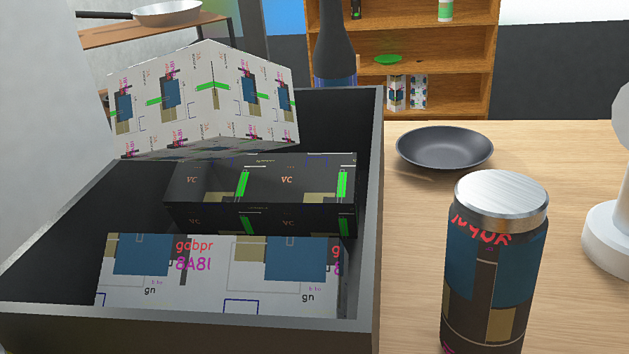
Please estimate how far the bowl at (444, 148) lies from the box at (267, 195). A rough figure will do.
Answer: approx 30 centimeters
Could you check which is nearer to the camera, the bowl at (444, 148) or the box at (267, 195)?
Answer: The box, it seems.
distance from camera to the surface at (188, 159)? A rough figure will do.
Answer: Somewhere near 47 centimeters.
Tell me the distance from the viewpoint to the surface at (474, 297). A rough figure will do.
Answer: It's roughly 31 centimeters from the lens.
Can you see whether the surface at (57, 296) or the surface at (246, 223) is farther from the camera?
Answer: The surface at (246, 223).
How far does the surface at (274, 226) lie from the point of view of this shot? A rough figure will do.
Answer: Approximately 49 centimeters.
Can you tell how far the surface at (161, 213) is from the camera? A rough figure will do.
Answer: Its depth is about 52 centimeters.
